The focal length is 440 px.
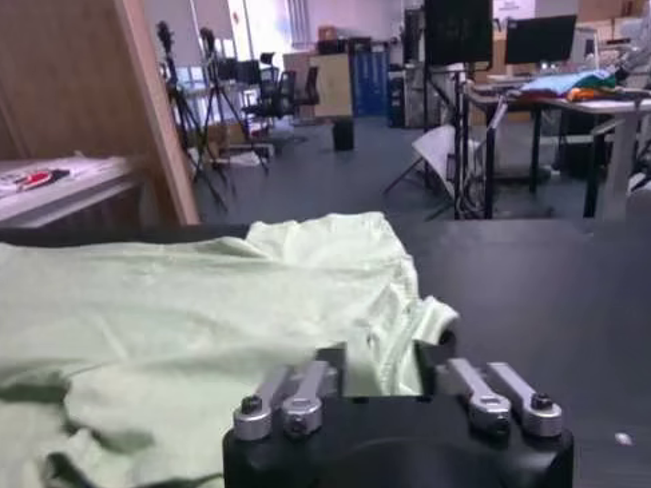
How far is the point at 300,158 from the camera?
4915mm

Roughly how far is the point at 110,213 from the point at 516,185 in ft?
9.224

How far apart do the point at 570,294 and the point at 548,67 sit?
366.6cm

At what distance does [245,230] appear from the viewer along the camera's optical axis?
1.836 feet

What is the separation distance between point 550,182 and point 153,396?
344.3 cm

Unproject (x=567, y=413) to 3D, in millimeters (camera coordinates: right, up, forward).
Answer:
(134, -94, 230)

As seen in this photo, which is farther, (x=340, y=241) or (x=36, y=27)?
(x=36, y=27)

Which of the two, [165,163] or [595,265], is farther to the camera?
[165,163]

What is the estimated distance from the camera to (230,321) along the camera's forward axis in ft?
1.107

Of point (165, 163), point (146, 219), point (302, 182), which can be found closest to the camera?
point (165, 163)

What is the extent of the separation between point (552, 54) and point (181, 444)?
12.722ft

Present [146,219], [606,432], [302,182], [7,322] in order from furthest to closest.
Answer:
[302,182]
[146,219]
[7,322]
[606,432]

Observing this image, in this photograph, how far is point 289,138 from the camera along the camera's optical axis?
19.346 feet

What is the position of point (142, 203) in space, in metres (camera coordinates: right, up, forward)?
(-0.497, 0.109, 1.243)

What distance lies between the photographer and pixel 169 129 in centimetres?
122.3

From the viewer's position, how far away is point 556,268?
0.378 metres

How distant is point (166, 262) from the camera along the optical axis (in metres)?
0.480

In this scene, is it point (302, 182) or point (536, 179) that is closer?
point (536, 179)

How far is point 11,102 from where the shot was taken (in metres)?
1.435

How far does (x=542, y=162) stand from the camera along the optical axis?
3477 millimetres

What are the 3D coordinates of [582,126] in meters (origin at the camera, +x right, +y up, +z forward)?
(2.020, 0.927, 3.309)

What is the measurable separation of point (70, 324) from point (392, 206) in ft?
9.238

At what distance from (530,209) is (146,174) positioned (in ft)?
7.638
